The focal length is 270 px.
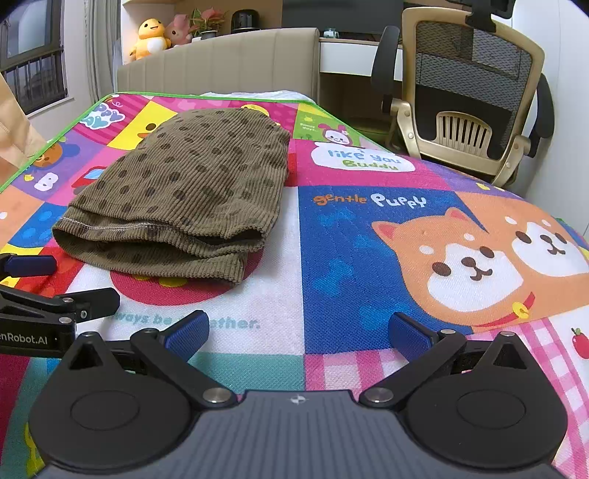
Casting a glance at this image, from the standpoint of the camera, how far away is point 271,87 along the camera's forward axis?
1109 millimetres

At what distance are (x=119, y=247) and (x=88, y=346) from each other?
0.154m

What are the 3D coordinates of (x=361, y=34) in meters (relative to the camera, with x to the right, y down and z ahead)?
(0.352, -1.185, 1.152)

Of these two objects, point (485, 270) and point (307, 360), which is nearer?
point (307, 360)

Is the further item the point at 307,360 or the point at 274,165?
the point at 274,165

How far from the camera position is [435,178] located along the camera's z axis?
322mm

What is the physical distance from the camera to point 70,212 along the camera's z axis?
18.5 centimetres

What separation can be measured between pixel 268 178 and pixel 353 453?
21.8 centimetres

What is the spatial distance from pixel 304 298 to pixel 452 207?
20.5 centimetres

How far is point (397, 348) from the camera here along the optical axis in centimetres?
12.9

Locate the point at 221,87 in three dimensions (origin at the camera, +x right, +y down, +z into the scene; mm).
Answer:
(-385, -803, 1170)

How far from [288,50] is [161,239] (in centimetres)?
120.2

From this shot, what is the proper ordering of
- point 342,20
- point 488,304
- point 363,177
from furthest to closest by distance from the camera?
point 342,20 → point 363,177 → point 488,304

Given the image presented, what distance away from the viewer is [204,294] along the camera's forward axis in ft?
0.551

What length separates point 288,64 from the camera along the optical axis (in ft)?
3.382

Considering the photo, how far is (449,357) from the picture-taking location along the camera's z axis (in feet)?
0.221

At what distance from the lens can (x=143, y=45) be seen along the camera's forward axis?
1.326 m

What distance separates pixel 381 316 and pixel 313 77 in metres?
1.219

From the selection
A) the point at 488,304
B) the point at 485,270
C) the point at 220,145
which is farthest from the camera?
the point at 220,145

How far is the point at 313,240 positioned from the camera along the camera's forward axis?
21.4 cm

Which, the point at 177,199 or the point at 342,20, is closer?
the point at 177,199

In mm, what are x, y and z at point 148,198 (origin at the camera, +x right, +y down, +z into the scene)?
(-115, -38, 187)

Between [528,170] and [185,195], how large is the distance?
1.100 m
